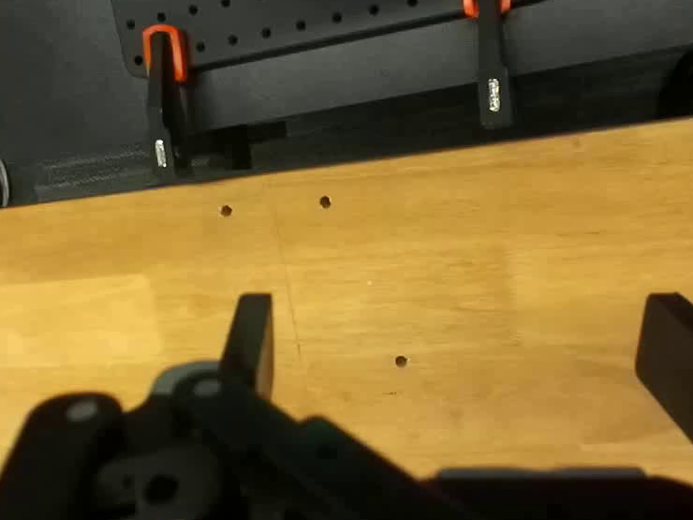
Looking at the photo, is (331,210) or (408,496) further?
(331,210)

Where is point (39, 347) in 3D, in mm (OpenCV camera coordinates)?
(-270, 77, 603)

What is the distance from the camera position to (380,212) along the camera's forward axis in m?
0.48

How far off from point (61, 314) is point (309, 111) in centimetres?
28.8

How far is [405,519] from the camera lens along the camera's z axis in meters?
0.08

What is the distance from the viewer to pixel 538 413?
1.611ft

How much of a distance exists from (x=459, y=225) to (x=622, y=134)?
0.12 m

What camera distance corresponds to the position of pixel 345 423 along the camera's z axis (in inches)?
21.16

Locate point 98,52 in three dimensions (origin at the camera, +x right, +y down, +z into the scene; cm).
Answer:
(-18.5, -15.5, 50.8)

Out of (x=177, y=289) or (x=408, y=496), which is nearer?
(x=408, y=496)

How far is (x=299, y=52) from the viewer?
46.6cm

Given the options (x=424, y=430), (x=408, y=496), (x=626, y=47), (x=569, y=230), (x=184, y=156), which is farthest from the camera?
(x=424, y=430)

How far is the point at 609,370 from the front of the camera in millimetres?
469

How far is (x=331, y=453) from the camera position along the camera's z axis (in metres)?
0.09

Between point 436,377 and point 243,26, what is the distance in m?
0.28

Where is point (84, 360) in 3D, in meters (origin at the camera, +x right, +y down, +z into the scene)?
(-0.226, 0.086, 0.593)

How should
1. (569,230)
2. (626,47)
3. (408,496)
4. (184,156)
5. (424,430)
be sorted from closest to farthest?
(408,496) < (626,47) < (569,230) < (184,156) < (424,430)

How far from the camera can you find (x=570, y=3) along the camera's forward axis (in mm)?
415

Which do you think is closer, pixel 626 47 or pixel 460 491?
pixel 460 491

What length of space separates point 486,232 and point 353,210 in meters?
0.09

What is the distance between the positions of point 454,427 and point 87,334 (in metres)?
0.32

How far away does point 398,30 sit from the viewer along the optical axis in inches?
17.52

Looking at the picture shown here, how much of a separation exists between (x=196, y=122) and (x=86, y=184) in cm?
98.9
